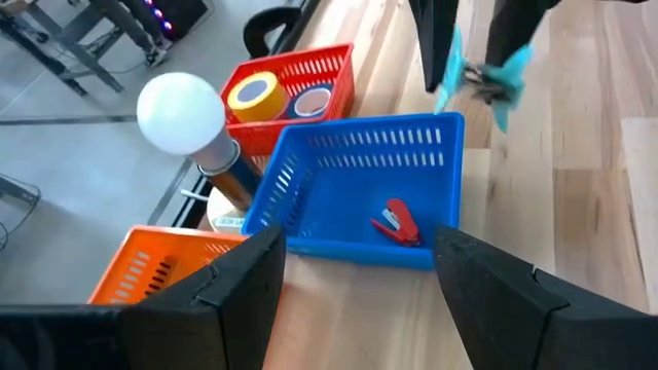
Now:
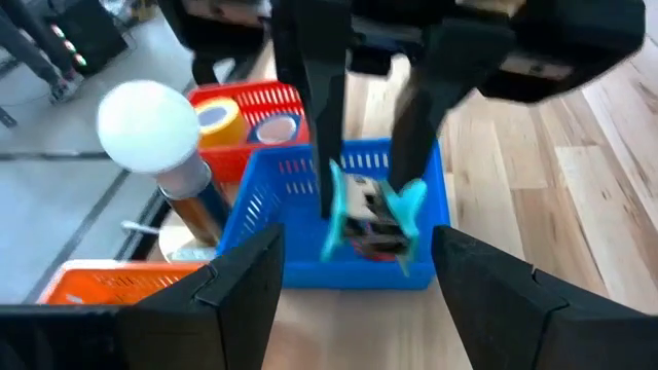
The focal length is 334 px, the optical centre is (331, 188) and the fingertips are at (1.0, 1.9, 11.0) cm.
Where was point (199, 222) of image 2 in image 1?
[236, 194]
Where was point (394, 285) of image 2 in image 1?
[407, 265]
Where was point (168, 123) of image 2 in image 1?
[193, 112]
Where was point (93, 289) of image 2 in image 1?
[156, 248]
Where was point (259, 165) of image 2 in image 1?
[288, 142]
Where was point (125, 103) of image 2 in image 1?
[159, 94]
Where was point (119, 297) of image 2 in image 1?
[178, 255]
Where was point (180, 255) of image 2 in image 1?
[222, 221]
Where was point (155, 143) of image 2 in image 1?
[183, 129]
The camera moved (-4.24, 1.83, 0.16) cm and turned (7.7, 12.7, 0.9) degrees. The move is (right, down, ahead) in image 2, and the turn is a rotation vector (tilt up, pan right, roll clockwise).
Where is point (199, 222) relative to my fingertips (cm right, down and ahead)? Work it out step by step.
Same point in image 1: (236, 194)
Lens distortion: small
Corrected for the turn = (236, 194) rotated by (-7.7, -12.7, -0.9) degrees = (148, 245)
Parallax in x = 148 - 199 = -51 px
Pixels from centre = 148 - 331 = -183 px
Depth = (focal length × move right - pixels from centre × move ahead) / parallax = (334 × (-4.24) - (-183) × 0.16) / (-51) = (-1416.16 - (-29.28)) / (-51) = -1386.88 / (-51) = 27.2 cm
Right of the camera = (x - centre x) × depth / focal length = (199 - 331) × 27.2 / 334 = -10.7 cm
Down from the camera = (y - centre y) × depth / focal length = (222 - 188) × 27.2 / 334 = 2.8 cm
Offset = (right, down, depth) - fingertips = (-10.7, 2.8, 27.2) - (1.0, 1.9, 11.0) = (-11.7, 0.9, 16.2) cm
Would closing now pinch that exact spot? no
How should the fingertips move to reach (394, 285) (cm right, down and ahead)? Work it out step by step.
Same point in image 1: (407, 265)
Lens distortion: small
Corrected for the turn = (407, 265) rotated by (-7.7, -12.7, -0.9) degrees = (335, 311)
Parallax in x = 335 - 394 = -59 px
Pixels from centre = 335 - 331 = 4 px
Depth = (focal length × move right - pixels from centre × move ahead) / parallax = (334 × (-4.24) - 4 × 0.16) / (-59) = (-1416.16 - 0.64) / (-59) = -1416.8 / (-59) = 24.0 cm
Right of the camera = (x - centre x) × depth / focal length = (394 - 331) × 24.0 / 334 = 4.5 cm
Down from the camera = (y - centre y) × depth / focal length = (285 - 188) × 24.0 / 334 = 7.0 cm
Offset = (right, down, depth) - fingertips = (4.5, 7.0, 24.0) - (1.0, 1.9, 11.0) = (3.5, 5.1, 13.0) cm
Would closing now pinch that exact spot? no
